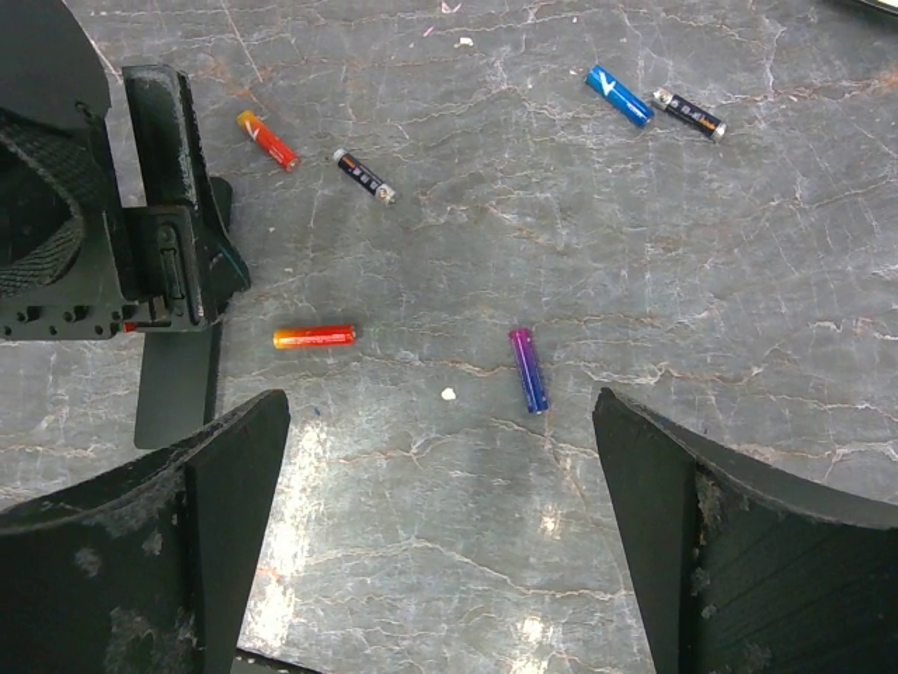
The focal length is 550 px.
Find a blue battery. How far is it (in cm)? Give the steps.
Pixel: (637, 111)
Edge pixels: (589, 71), (648, 119)
Size in pixels = sqrt((648 - 589)^2 + (119 - 71)^2) = 76 px
Physical size ≈ 4.1 cm
Distance from the camera = focal length * physical size / size in pixels = 550 * 4.1 / 76 = 29.7 cm
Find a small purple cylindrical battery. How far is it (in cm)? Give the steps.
Pixel: (522, 343)
Edge pixels: (519, 329), (539, 411)
Size in pixels = sqrt((539 - 519)^2 + (411 - 329)^2) = 84 px
Physical size ≈ 4.2 cm
Distance from the camera = focal length * physical size / size in pixels = 550 * 4.2 / 84 = 27.5 cm
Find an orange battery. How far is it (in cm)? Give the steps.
Pixel: (247, 120)
Edge pixels: (240, 114), (295, 166)
Size in pixels = sqrt((295 - 240)^2 + (166 - 114)^2) = 76 px
Physical size ≈ 4.5 cm
Distance from the camera = focal length * physical size / size in pixels = 550 * 4.5 / 76 = 32.6 cm
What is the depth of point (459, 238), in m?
0.299
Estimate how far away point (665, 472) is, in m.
0.104
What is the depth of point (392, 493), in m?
0.282
